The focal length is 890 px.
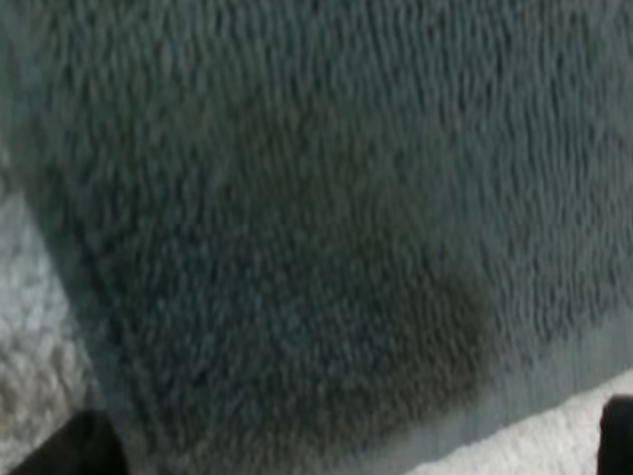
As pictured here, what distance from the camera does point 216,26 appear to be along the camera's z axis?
9.7 cm

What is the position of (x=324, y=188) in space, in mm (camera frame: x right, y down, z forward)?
(1, -6, 112)

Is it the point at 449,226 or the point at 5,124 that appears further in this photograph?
the point at 449,226

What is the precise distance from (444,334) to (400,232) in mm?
22

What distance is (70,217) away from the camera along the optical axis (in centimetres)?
9.7

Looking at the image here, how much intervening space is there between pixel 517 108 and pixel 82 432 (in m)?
0.073

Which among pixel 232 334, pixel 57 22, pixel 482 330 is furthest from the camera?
pixel 482 330

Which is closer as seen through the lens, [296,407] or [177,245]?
[177,245]

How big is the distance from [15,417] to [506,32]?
7.8cm

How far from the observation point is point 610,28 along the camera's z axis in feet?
0.417

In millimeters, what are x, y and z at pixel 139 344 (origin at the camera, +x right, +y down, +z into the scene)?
(-21, 13, 108)

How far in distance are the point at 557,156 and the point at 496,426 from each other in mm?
48

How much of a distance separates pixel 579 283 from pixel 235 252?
0.065 meters

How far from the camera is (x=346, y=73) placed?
108mm

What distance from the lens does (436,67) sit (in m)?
0.114

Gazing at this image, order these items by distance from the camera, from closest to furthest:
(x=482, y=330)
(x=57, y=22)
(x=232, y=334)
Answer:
1. (x=57, y=22)
2. (x=232, y=334)
3. (x=482, y=330)

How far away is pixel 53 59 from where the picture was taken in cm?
8.9

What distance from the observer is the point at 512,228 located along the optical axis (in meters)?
0.133

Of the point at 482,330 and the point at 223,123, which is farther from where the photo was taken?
the point at 482,330

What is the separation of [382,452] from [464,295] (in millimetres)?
28

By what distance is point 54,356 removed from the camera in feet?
0.336

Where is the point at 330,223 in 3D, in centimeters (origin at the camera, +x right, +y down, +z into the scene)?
(0.2, -0.2, 11.5)

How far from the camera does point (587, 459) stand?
0.559ft
